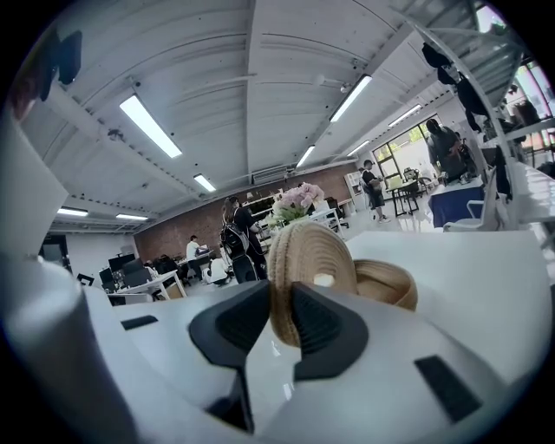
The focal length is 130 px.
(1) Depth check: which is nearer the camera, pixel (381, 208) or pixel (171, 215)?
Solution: Pixel (381, 208).
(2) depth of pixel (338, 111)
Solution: Close to 1.86 m.
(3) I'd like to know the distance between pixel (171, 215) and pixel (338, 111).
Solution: Straight line: 5.81 m.
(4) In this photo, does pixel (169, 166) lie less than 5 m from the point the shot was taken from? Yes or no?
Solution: yes
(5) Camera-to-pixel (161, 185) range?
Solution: About 2.63 m from the camera.
